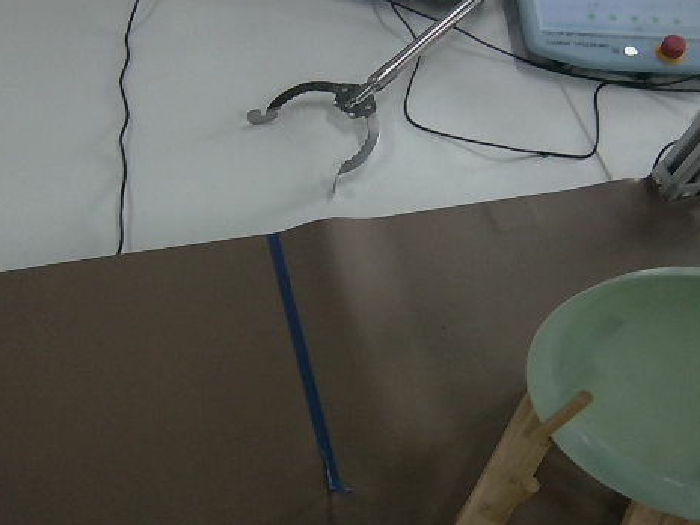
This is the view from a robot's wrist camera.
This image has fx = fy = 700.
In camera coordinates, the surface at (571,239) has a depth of 25.2 inches.
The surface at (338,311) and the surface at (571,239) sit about 8.9 inches from each other.
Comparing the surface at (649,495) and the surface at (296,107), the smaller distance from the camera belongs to the surface at (649,495).
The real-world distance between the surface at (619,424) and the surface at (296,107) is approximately 20.6 inches.
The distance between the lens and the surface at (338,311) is 22.8 inches.
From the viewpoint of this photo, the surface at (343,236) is 24.2 inches away.
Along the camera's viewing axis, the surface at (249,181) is 30.2 inches out.
